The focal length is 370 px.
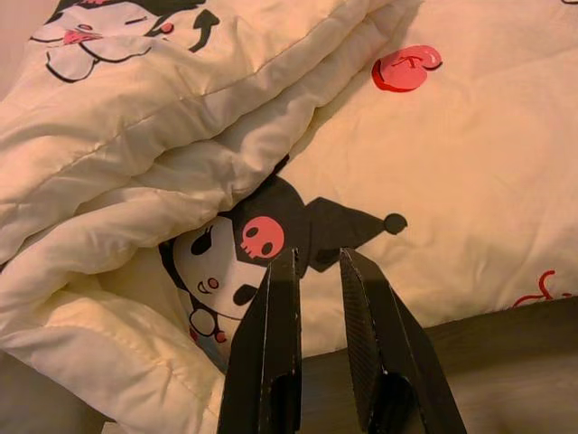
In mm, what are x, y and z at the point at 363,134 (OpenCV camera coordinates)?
(74, -79, 366)

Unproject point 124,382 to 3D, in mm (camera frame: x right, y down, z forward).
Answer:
(-91, 94, 207)

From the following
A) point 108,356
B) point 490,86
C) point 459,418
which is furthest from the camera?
point 490,86

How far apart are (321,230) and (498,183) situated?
0.156 metres

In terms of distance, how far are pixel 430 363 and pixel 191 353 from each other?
19.2cm

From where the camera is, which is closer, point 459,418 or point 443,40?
point 459,418

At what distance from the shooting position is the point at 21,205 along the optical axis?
0.215m

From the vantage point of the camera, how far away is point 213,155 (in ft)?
1.083

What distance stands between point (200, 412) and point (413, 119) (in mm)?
306

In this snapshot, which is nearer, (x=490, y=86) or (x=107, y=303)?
(x=107, y=303)

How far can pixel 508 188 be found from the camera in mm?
312

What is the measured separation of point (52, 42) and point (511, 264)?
1.399ft

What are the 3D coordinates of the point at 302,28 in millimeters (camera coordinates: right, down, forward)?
(13, -169, 337)

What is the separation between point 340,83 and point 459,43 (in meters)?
0.132

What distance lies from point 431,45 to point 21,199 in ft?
1.296

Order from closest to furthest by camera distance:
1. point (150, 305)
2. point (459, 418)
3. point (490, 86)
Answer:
point (459, 418) < point (150, 305) < point (490, 86)

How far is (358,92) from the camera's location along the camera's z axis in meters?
0.390

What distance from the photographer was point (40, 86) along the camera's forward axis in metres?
0.266

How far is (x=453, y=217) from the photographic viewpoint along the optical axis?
0.310 metres

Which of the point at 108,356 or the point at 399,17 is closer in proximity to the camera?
the point at 108,356

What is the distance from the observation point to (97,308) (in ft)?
0.724

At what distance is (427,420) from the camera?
2.48 inches

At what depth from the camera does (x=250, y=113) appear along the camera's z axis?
34.5 centimetres
